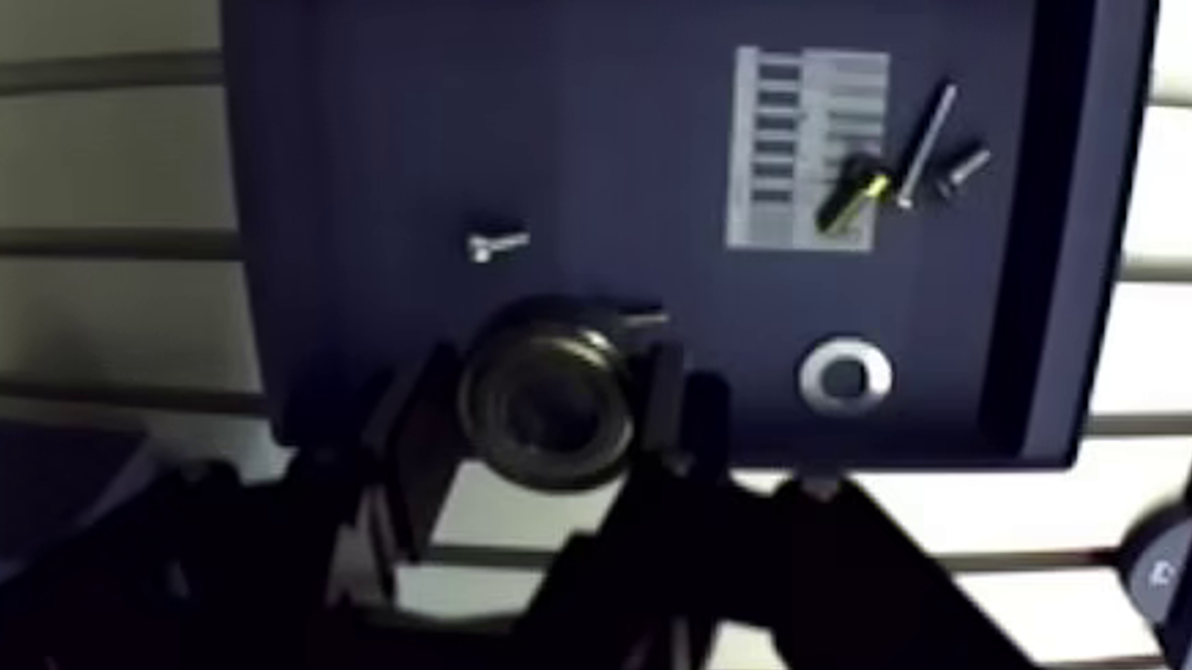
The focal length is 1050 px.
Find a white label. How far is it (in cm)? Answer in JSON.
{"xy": [810, 110], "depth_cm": 24.5}
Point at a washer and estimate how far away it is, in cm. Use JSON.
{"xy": [840, 348], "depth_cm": 26.8}
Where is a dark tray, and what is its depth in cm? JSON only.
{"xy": [477, 80], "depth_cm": 24.0}
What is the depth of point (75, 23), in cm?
23.4
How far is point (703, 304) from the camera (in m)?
0.264
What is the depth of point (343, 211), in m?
0.252
